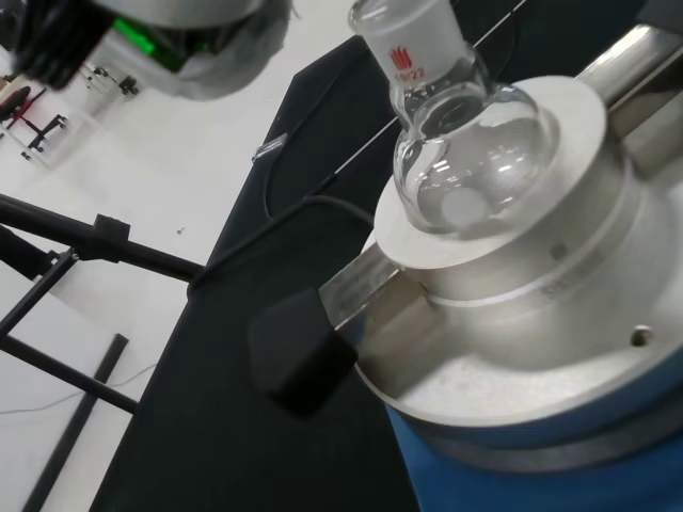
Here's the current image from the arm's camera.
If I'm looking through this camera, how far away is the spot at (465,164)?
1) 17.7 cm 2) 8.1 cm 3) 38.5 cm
1
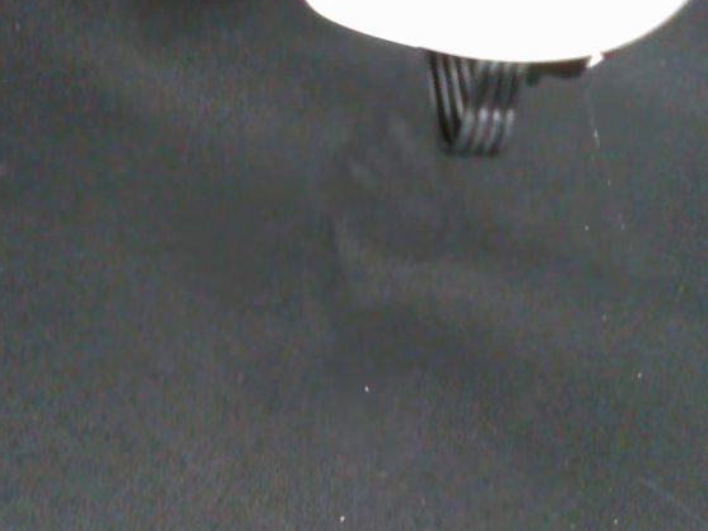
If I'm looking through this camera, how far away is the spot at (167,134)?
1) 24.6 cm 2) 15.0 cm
1
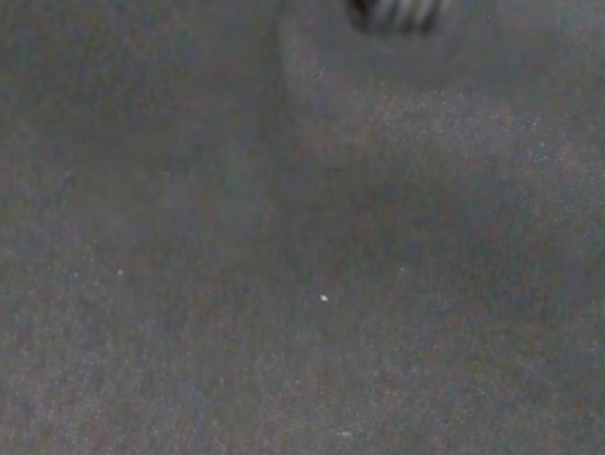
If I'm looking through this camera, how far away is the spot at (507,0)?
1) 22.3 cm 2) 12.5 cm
1
